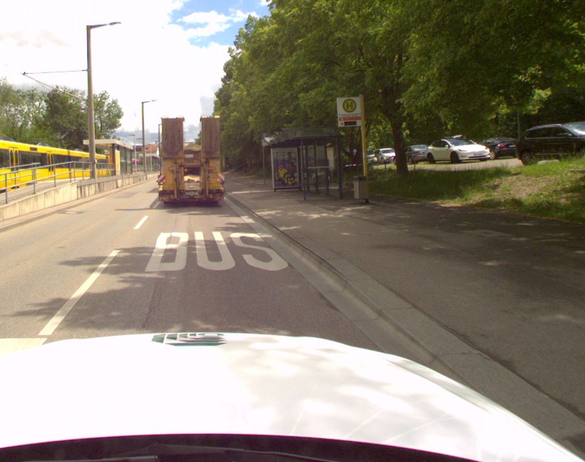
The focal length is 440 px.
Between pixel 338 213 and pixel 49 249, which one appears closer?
pixel 49 249

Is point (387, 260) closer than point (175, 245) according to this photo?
Yes

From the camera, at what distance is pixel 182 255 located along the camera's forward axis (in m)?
7.67

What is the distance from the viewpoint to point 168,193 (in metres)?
16.1

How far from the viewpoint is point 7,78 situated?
51110 millimetres

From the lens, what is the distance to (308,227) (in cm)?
993

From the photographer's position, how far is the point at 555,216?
1070cm

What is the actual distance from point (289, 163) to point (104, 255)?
1606 centimetres

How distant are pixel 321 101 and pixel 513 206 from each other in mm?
7017

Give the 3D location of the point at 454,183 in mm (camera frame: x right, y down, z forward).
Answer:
(5384, -1783, 17414)

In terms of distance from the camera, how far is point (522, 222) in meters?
10.1

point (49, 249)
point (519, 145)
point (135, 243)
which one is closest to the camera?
point (49, 249)

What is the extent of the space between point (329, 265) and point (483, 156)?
26.3 m

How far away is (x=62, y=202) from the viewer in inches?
651

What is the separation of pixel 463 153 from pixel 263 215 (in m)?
21.0

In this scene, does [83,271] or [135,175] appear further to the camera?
[135,175]

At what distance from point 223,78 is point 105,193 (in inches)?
973

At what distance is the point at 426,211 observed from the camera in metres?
12.3

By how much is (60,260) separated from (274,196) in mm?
12476

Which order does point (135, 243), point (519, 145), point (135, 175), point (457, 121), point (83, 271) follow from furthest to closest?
point (135, 175) → point (519, 145) → point (457, 121) → point (135, 243) → point (83, 271)

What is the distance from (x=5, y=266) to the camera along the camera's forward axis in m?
6.25

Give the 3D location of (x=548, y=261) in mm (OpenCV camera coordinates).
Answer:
(3062, 311, 6694)

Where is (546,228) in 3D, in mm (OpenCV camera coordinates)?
(4279, -142, 9298)
